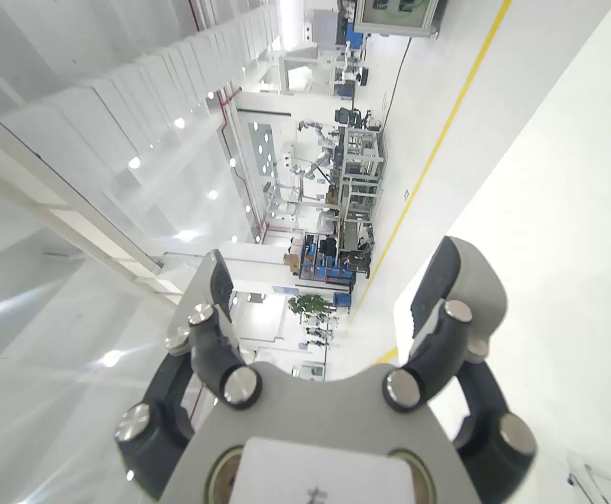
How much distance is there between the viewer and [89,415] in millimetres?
3682

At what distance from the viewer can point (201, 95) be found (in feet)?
13.132

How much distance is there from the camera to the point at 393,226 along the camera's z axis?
324.8cm

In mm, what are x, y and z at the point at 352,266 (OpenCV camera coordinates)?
(590, 654, 4507)

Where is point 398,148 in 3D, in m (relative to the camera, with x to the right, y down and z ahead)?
(1.164, -1.360, 3.299)

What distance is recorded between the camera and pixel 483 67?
153.2 centimetres

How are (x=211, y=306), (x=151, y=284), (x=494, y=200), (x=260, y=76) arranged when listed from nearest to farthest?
1. (x=211, y=306)
2. (x=494, y=200)
3. (x=151, y=284)
4. (x=260, y=76)

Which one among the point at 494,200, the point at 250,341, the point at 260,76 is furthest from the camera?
the point at 250,341

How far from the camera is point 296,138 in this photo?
19.635ft

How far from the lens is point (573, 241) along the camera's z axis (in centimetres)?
29.2

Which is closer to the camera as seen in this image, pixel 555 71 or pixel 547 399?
pixel 547 399

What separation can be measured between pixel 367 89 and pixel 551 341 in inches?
255.91

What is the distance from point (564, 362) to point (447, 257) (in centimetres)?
37.3

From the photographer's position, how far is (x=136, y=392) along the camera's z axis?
4.530 meters

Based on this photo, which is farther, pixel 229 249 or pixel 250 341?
pixel 250 341

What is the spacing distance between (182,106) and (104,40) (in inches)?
42.09

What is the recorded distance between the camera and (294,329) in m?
7.017

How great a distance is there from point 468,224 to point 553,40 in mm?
1316

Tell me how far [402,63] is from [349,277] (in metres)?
4.530

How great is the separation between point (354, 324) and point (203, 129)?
572.7cm

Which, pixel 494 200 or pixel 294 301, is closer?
pixel 494 200

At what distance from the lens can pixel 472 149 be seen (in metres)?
1.586

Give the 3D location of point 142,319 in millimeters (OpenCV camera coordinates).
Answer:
(-4172, 1925, 4877)
